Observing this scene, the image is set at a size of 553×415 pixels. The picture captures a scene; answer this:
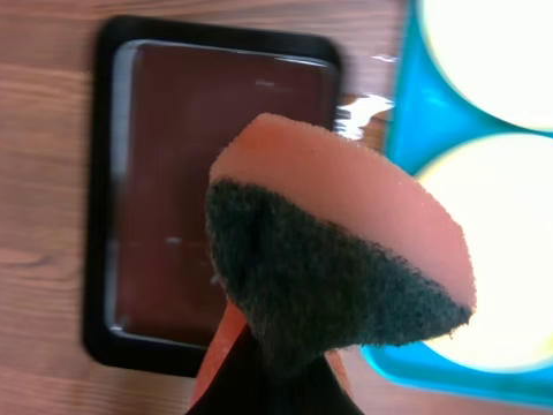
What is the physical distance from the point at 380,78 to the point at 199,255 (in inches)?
8.16

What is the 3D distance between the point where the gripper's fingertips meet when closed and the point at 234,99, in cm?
24.0

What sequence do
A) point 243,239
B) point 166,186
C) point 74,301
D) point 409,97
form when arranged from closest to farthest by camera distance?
1. point 243,239
2. point 409,97
3. point 166,186
4. point 74,301

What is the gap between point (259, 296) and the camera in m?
0.066

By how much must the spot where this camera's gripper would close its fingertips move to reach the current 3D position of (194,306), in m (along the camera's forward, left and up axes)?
(0.235, 0.071, -0.053)

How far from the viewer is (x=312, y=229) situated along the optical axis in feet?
0.198

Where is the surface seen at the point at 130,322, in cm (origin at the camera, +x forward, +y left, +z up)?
(33.5, 13.1, -10.3)

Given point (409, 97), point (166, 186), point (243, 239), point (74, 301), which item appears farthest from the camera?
point (74, 301)

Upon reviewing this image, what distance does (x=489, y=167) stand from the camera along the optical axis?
0.297 meters

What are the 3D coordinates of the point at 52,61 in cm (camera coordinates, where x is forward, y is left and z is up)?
(30.7, 18.5, 12.1)

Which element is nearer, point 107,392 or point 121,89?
point 121,89

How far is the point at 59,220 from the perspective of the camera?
328 millimetres

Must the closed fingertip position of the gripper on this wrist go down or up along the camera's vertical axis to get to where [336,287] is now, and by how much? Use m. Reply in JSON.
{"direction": "up", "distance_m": 0.021}

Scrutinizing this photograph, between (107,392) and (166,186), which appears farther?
(107,392)

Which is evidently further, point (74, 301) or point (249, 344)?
point (74, 301)

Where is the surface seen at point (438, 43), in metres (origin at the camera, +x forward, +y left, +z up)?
(0.279, -0.121, 0.123)

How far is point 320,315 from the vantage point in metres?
0.064

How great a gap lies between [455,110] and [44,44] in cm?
33.7

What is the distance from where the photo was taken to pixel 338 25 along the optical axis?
0.291 metres

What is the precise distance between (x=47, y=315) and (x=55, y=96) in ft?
0.647

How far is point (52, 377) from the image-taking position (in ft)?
1.157

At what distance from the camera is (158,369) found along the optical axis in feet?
1.044

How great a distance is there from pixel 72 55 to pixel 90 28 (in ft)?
0.090

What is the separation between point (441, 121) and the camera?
0.296 meters

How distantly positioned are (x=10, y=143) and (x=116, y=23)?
0.141m

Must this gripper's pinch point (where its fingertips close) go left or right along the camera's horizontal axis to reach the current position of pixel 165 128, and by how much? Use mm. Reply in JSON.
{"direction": "left", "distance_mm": 90}

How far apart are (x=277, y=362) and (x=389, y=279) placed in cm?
2.5
